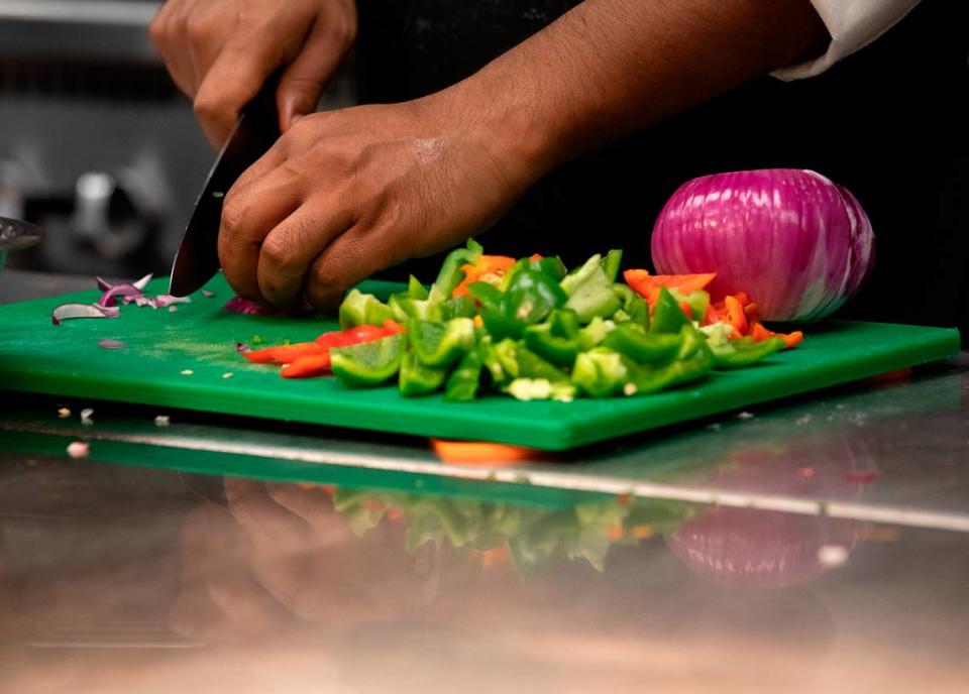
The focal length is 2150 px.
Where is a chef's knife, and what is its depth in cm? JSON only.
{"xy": [215, 190], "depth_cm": 97.5}
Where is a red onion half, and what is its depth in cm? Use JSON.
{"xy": [769, 239], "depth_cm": 86.9}
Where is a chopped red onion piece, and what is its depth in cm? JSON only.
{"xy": [82, 312], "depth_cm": 91.8}
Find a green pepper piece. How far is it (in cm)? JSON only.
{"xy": [672, 373], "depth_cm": 74.0}
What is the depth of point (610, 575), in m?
0.589
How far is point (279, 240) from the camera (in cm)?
89.6
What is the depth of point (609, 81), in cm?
94.0
